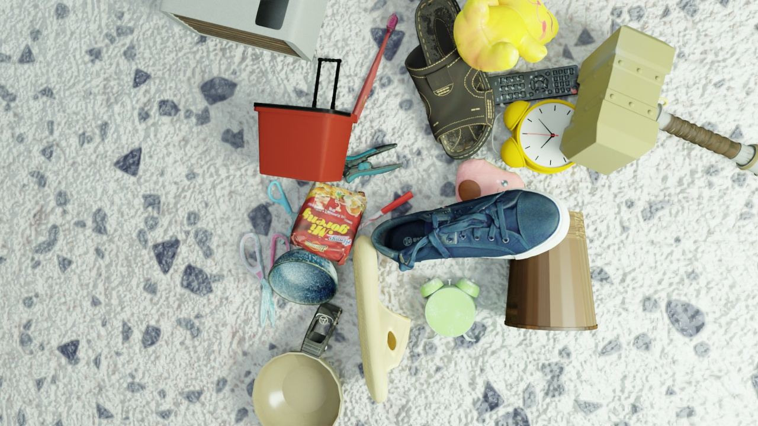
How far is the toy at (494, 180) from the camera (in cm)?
85.6
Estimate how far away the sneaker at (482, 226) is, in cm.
78.0
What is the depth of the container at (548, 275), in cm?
81.3
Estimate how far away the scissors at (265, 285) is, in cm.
94.1
